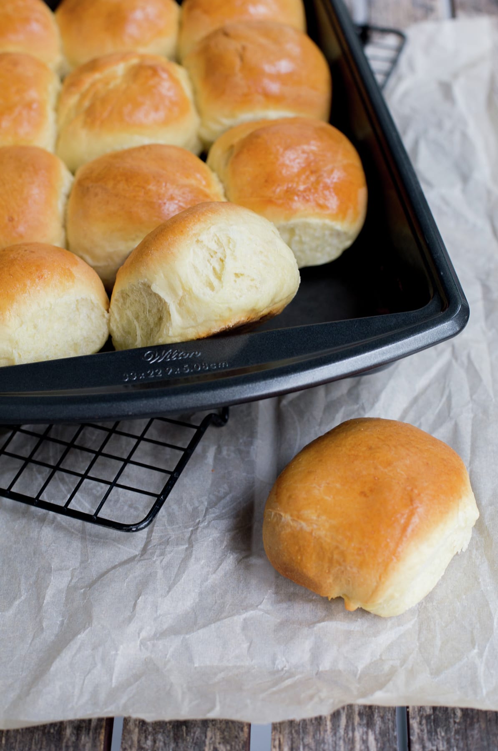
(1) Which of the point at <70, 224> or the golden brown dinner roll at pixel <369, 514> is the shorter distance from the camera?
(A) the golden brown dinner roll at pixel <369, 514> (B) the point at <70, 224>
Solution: A
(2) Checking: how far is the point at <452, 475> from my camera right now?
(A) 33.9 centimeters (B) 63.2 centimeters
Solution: A
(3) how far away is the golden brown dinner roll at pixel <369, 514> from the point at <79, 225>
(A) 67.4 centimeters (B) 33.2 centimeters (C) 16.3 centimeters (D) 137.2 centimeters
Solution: C
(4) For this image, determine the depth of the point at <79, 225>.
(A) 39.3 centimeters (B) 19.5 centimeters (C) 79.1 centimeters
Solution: A
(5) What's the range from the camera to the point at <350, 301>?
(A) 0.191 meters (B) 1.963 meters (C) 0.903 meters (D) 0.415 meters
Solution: D
